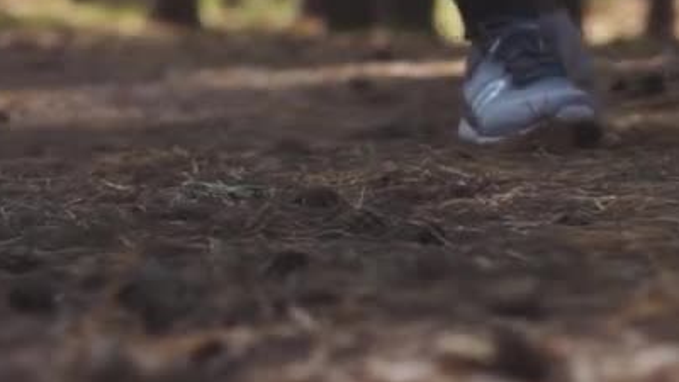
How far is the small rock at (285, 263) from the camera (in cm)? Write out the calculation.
Opposite edges: (265, 270), (308, 255)
True size ≈ 5.6 cm
Size in the image = √((308 − 265)² + (270 − 255)²) = 46 px
Focal length ≈ 1370 px
Depth = focal length × true size / size in the image = 1370 × 5.6 / 46 = 166.8 cm
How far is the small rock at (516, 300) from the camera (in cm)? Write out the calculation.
Opposite edges: (487, 303), (544, 300)
True size ≈ 6.0 cm
Size in the image = √((544 − 487)² + (303 − 300)²) = 57 px
Depth = focal length × true size / size in the image = 1370 × 6.0 / 57 = 144.2 cm
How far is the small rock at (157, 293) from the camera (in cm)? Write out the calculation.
Opposite edges: (131, 270), (181, 317)
True size ≈ 7.5 cm
Size in the image = √((181 − 131)² + (317 − 270)²) = 69 px
Depth = focal length × true size / size in the image = 1370 × 7.5 / 69 = 148.9 cm
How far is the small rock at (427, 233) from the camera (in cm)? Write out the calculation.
Opposite edges: (412, 236), (446, 236)
True size ≈ 4.7 cm
Size in the image = 446 − 412 = 34 px
Depth = focal length × true size / size in the image = 1370 × 4.7 / 34 = 189.4 cm
